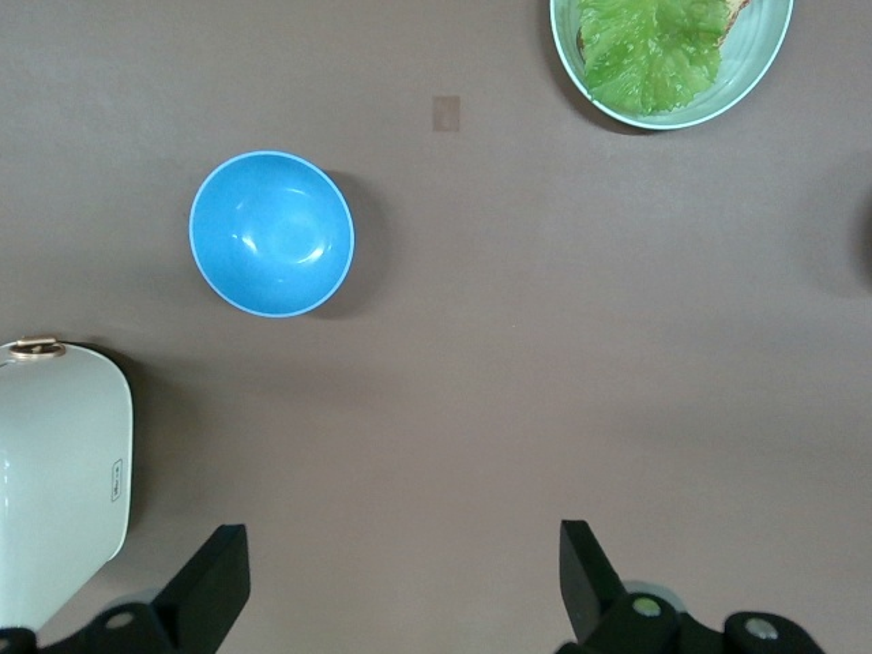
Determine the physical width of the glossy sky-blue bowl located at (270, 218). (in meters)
0.133 meters

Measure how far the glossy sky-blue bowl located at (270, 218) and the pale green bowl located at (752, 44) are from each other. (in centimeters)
43.7 centimeters

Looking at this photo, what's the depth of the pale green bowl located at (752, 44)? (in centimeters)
43.5 centimeters

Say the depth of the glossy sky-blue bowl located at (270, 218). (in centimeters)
47.6 centimeters

